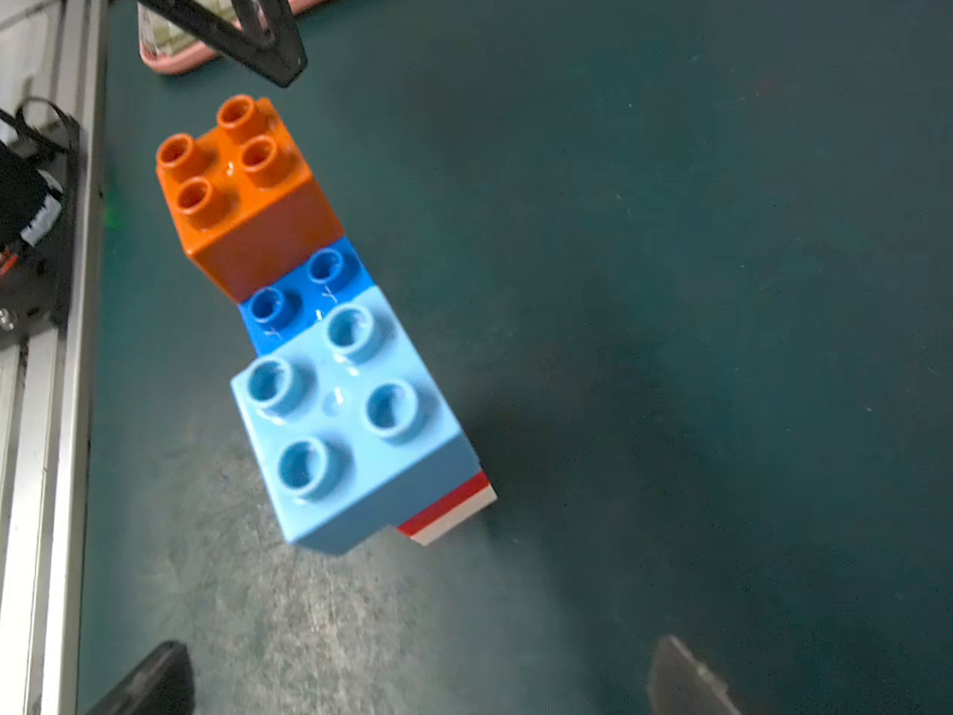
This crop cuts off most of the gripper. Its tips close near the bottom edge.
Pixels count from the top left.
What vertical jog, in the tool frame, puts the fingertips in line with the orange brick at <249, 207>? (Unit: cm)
up: 7.1 cm
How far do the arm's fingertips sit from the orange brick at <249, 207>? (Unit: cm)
9.8 cm
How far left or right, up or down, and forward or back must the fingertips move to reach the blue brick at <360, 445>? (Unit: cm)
left: 0.8 cm, then up: 3.9 cm, then forward: 1.5 cm
